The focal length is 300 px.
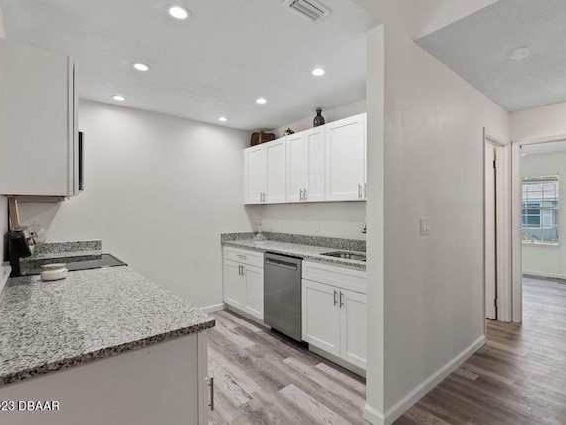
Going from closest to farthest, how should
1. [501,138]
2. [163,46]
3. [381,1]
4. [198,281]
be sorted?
1. [381,1]
2. [163,46]
3. [501,138]
4. [198,281]

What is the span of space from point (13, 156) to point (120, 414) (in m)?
1.29

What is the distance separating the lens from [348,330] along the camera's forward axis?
97.0 inches

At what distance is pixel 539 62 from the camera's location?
2.25 metres

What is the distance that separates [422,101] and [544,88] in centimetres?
158

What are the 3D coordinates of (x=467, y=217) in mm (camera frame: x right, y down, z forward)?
(1635, 45, 2645)

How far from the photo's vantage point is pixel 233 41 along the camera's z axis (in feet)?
6.91

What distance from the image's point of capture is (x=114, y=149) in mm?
3417

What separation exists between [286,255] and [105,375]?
7.27 ft

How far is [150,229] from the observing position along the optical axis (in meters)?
3.64

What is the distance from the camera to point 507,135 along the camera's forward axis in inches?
135

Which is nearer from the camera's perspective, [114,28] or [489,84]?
[114,28]

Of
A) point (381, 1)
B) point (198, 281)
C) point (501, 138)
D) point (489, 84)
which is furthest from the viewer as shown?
point (198, 281)

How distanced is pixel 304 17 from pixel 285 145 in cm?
196

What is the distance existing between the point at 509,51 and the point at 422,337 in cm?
213

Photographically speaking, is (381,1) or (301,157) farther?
(301,157)

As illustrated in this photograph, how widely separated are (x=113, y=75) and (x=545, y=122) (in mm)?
4336

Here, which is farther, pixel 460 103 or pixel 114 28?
pixel 460 103

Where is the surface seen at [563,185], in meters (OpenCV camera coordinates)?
(5.26, -0.50, 5.52)

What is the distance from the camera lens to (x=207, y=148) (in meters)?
4.08

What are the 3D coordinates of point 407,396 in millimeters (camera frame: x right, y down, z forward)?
(831, 1228, 2003)

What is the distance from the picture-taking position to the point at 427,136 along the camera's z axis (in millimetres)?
2185

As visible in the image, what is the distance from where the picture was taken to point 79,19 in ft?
6.21
